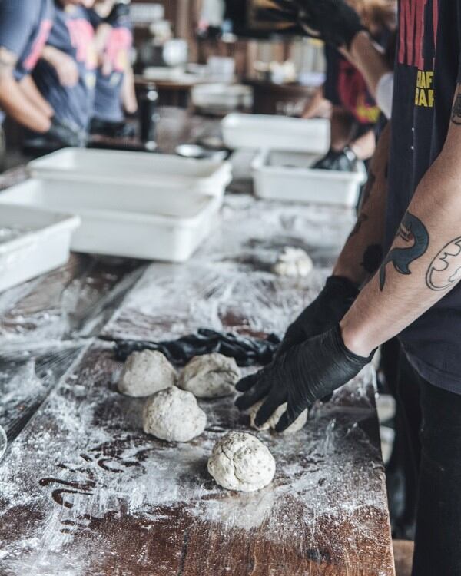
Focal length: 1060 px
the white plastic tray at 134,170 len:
49 cm
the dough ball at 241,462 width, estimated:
10 cm
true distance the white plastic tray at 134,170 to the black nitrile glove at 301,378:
111 cm
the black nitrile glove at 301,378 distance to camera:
168 cm
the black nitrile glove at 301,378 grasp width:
9 cm
